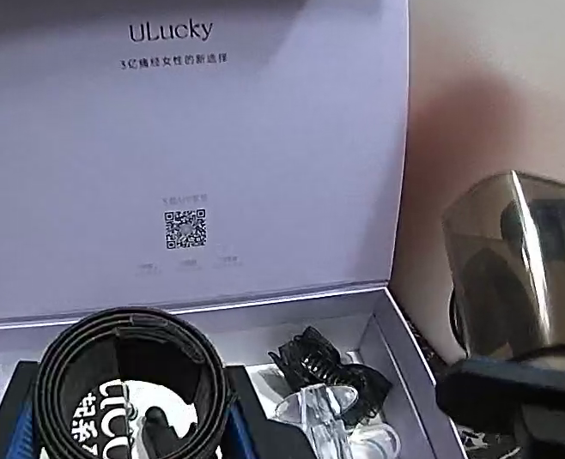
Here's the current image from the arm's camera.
Say the depth of the surface at (183, 28).

About 0.206 m

Of the surface at (517, 392) and the surface at (198, 244), which one is farther from the camera?

The surface at (198, 244)

Compare the depth of the surface at (304, 374) and the surface at (513, 50); which is closer to the camera?

The surface at (513, 50)

The surface at (476, 109) — depth?

About 0.262 m

